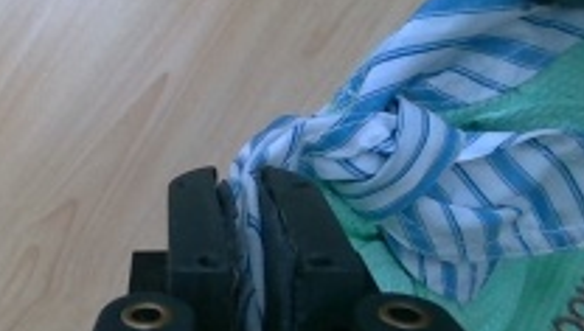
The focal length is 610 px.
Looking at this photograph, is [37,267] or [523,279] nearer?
[523,279]

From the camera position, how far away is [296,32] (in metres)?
0.280

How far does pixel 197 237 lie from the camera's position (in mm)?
81

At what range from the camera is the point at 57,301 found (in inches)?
8.88

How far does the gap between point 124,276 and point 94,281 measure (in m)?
0.013

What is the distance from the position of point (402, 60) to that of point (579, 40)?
0.040 meters

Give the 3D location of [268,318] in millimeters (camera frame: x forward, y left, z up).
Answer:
(87, 4, -22)

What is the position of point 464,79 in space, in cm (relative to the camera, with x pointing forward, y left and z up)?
(11.9, -3.1, 1.5)

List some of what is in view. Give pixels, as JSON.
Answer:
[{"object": "blue-and-white striped cloth ties", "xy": [447, 150]}]

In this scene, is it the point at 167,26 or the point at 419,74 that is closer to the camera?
the point at 419,74

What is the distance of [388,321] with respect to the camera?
70 mm

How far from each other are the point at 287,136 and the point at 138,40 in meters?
0.204

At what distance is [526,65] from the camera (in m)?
0.121

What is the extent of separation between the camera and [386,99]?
108mm

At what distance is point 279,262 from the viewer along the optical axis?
0.275ft

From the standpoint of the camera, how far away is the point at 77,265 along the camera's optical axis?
23.2 centimetres

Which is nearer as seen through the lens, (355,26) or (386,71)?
(386,71)

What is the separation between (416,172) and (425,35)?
0.023 m
